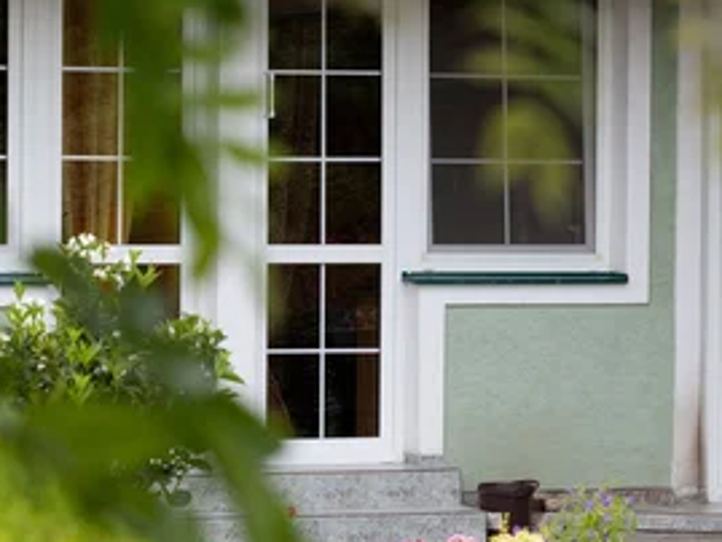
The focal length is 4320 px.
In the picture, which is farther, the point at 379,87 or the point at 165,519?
the point at 379,87

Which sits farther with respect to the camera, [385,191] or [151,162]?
[385,191]

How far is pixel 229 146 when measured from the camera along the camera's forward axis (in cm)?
217

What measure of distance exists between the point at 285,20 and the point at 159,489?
6.66 meters

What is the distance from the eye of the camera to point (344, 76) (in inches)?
904

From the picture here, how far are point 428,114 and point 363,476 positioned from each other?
2067 mm

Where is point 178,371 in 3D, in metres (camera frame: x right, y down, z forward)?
(-0.09, 0.05, 2.25)

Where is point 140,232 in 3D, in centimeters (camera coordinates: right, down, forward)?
(-114, -20, 2247)

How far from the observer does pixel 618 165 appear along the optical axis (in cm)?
2359

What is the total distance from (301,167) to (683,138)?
215 cm

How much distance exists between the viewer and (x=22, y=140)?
72.8 ft

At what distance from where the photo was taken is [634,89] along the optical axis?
76.8 ft

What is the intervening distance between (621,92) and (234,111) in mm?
21431

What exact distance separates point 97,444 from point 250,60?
2021 cm

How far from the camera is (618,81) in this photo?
77.2 ft

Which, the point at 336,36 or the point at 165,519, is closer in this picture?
the point at 165,519

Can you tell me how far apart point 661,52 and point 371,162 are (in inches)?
70.4

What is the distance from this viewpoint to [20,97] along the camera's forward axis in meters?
22.2

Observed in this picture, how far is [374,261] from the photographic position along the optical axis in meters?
23.2

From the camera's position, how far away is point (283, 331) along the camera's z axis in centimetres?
2299

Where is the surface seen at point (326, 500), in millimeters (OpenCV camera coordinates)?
(-179, 1180, 22222)
